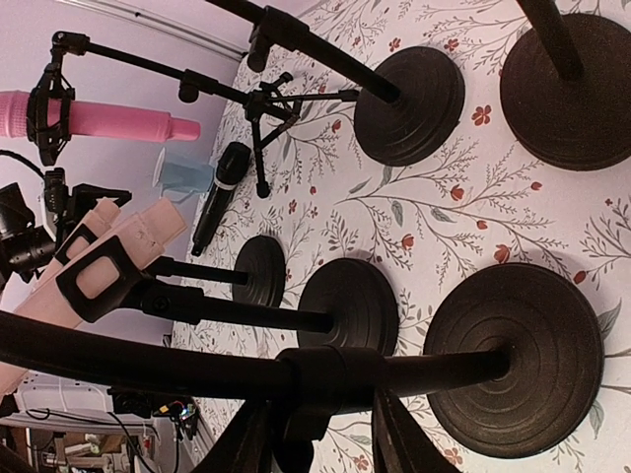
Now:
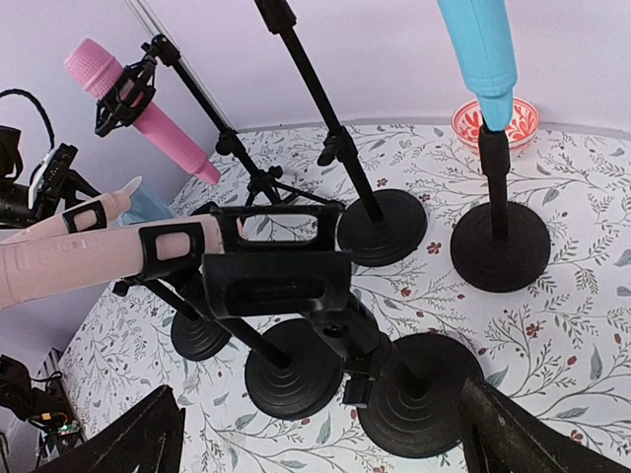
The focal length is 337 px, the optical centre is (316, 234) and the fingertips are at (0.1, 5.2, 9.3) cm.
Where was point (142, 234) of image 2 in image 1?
[60, 281]
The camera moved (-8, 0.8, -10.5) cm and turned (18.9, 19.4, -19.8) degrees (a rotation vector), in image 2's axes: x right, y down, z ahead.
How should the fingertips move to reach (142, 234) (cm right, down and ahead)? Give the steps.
In image 1: (60, 281)
Lens distortion: too large to triangulate
Estimated depth ≈ 19.0 cm
Right of the camera ≈ -10.8 cm
Down from the camera ≈ 0.0 cm
Offset = (right, down, depth) − fingertips = (-10.8, 0.0, 19.0) − (0.1, 5.2, 9.3) = (-10.9, -5.2, 9.7) cm
Between the fingers? no
